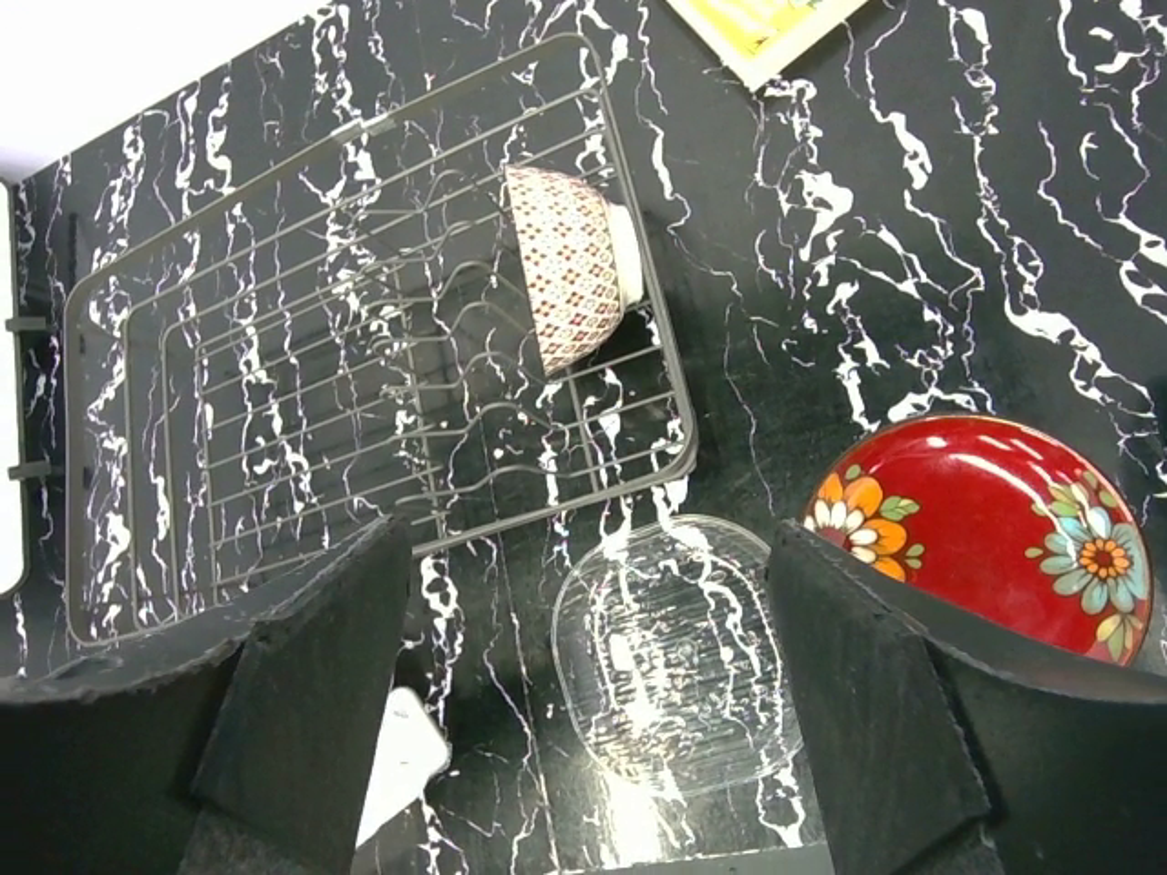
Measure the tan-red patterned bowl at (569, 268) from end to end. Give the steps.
Real size: about 9.1 cm
Edges: (562, 173), (599, 346)
Size in the image = sqrt((599 - 562)^2 + (346 - 173)^2) = 177 px
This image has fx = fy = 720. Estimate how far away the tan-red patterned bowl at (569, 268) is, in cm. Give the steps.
Distance = focal length * real size / size in the image = 720 * 9.1 / 177 = 37.0 cm
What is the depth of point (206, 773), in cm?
7.1
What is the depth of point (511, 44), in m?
0.54
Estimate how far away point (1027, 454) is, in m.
0.35
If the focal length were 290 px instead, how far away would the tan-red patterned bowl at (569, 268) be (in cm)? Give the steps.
Distance = focal length * real size / size in the image = 290 * 9.1 / 177 = 14.9 cm
